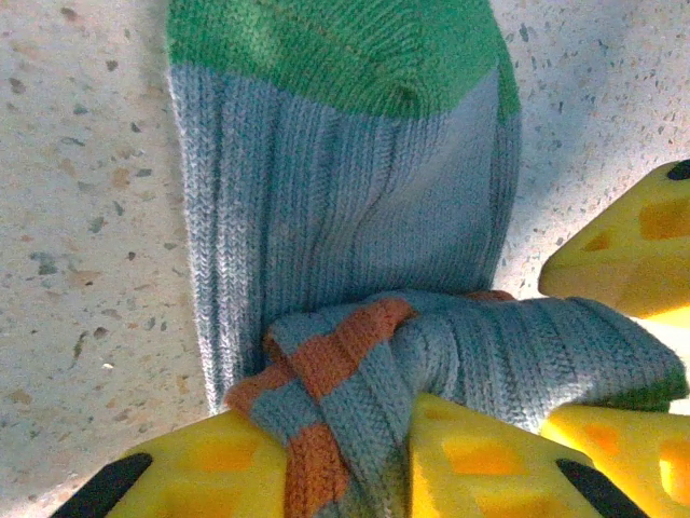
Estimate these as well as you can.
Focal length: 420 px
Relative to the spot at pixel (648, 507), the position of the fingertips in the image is higher.
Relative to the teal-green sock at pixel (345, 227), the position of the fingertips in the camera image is lower.
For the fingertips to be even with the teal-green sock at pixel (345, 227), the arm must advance 0.014 meters.
